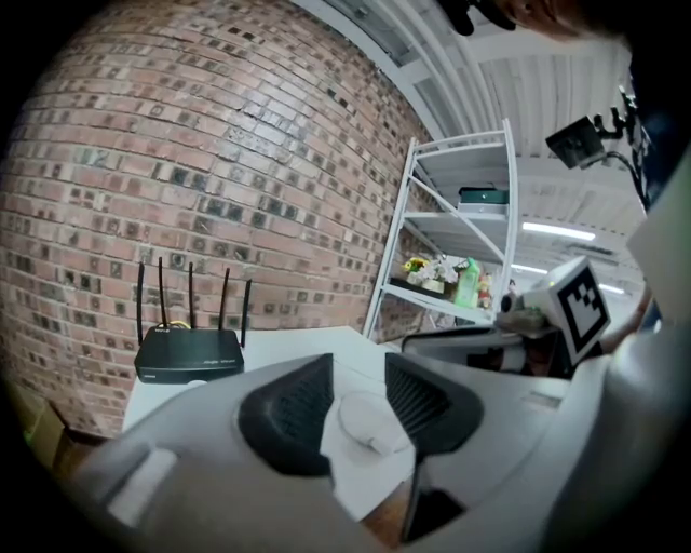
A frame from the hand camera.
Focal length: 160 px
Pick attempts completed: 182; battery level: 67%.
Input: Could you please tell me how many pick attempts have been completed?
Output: 182 pick attempts have been completed.
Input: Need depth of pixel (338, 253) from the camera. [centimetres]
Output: 70.8
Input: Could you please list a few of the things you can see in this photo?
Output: Router, white table, shelving unit, flowers, green bottle, brick wall.
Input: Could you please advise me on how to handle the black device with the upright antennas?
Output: Please hold it by its flat body rather than its antennas, which could bend or snap.
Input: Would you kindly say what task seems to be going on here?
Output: A gripper seems to be reaching towards a round white item on the table, perhaps to pick it up.
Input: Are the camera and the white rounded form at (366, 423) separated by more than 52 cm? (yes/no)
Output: no
